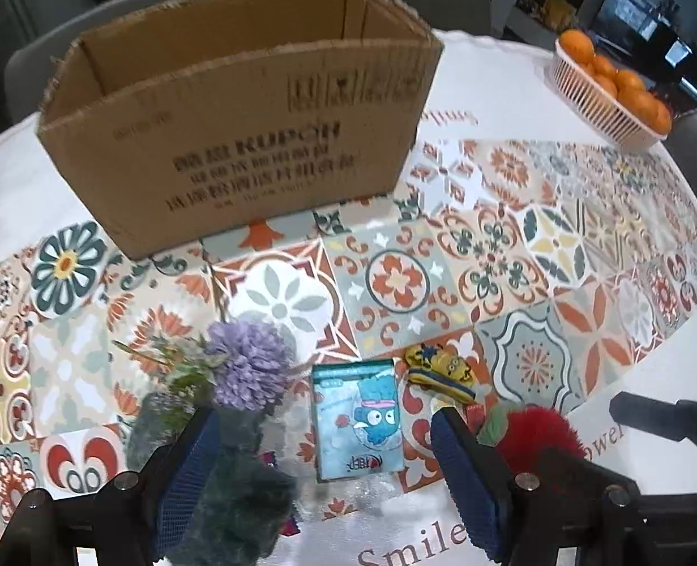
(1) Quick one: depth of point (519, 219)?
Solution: It's 12.3 inches away.
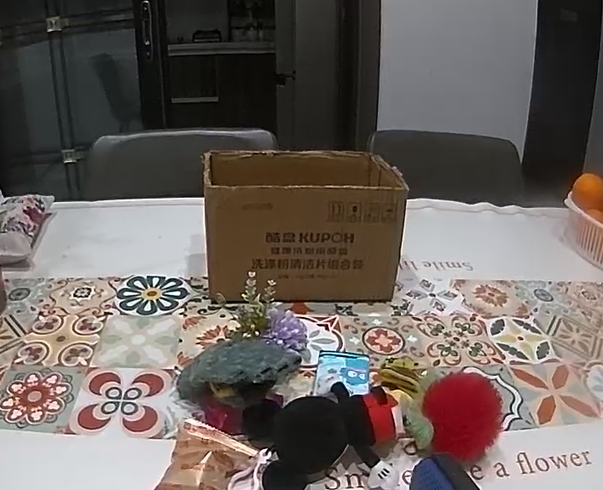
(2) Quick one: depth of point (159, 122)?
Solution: It's 69.5 inches away.
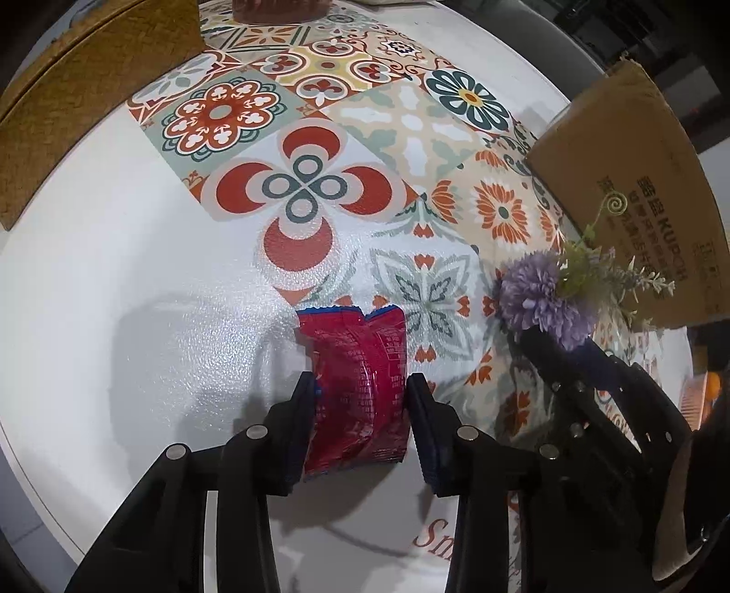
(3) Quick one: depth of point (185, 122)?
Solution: It's 5.1 inches away.
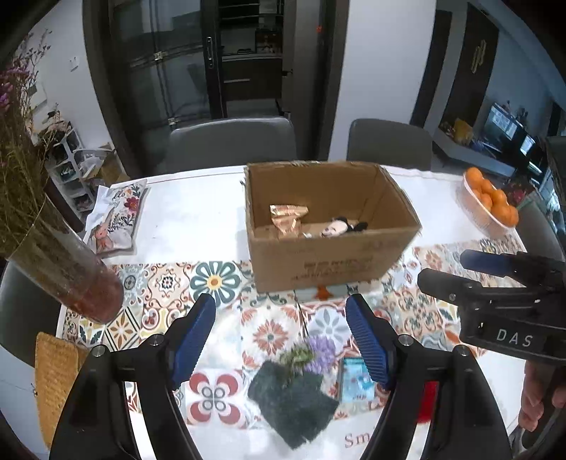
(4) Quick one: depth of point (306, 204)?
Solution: It's 15.5 inches away.
